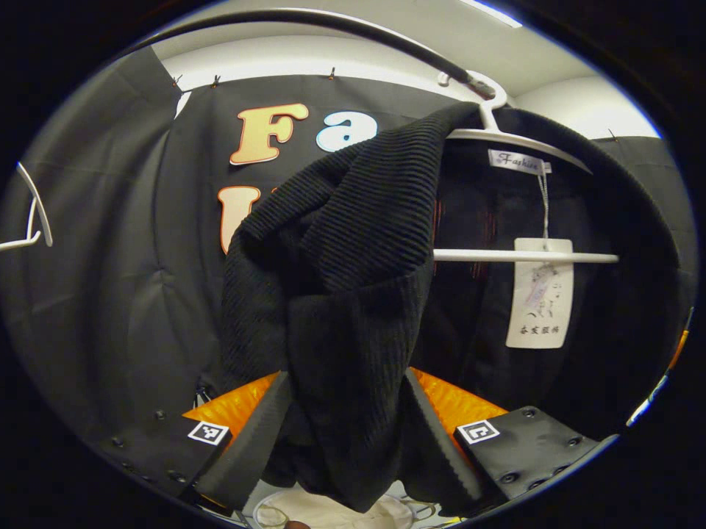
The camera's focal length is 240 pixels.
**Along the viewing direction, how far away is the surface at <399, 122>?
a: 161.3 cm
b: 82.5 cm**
b

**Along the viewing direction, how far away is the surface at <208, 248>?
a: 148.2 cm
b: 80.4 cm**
b

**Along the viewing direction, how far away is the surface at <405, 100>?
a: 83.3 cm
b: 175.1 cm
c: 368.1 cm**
a

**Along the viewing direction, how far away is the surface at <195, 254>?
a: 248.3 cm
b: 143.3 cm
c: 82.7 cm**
c

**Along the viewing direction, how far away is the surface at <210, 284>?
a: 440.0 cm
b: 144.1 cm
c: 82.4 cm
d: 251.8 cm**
c

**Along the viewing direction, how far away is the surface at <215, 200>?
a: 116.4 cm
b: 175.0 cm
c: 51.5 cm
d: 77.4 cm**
d

